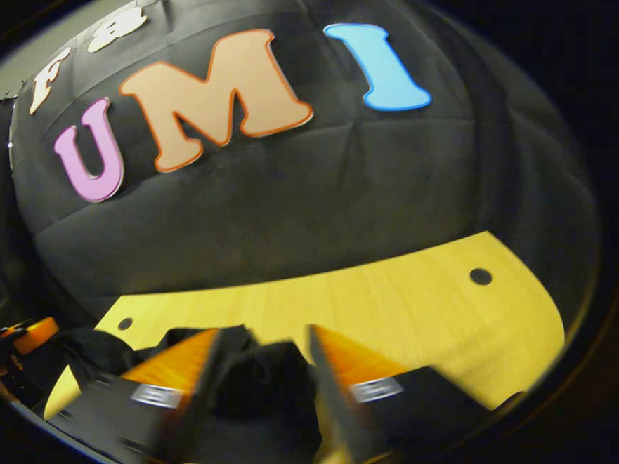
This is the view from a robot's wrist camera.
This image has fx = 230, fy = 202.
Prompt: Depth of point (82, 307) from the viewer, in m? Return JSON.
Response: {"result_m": 0.601}

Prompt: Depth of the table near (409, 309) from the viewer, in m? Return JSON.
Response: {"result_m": 0.376}

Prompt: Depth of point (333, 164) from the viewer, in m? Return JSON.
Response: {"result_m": 0.460}

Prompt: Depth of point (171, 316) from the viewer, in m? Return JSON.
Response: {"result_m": 0.459}

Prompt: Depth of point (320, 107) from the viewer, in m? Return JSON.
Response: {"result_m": 0.406}

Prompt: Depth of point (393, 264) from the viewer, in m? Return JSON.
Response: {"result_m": 0.514}

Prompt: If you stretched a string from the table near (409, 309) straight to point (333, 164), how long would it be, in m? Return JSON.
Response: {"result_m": 0.347}

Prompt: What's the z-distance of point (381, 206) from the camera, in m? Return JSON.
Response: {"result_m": 0.505}

